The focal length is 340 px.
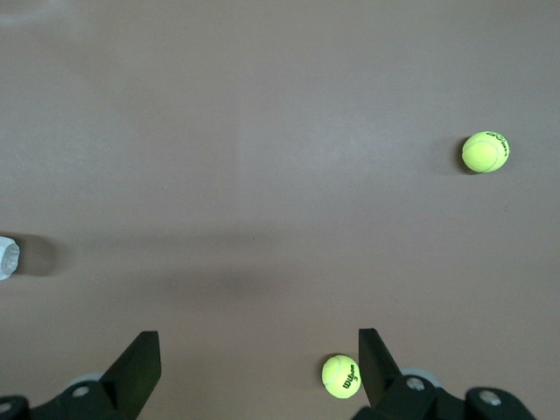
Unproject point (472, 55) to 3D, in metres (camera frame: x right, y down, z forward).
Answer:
(0.321, -0.262, 0.564)

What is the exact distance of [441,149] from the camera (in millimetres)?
581

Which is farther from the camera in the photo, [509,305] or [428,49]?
[509,305]

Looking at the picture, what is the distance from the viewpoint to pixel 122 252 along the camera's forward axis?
61.4cm

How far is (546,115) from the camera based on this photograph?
0.569 meters

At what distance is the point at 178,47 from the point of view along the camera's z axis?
1.890ft

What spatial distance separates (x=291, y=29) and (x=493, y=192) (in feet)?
1.465

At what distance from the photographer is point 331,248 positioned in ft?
1.980

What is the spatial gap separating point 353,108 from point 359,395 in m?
0.525

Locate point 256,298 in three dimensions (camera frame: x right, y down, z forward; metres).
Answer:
(-0.046, 0.159, 0.616)

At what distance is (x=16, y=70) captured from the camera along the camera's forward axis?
58.8 cm

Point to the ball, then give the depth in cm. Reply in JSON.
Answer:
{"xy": [340, 376], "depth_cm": 56.5}

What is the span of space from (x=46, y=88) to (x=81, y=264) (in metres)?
0.318

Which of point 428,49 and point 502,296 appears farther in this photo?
point 502,296

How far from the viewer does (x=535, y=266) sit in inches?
23.44

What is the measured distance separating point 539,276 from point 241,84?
625mm

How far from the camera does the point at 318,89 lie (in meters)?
0.577
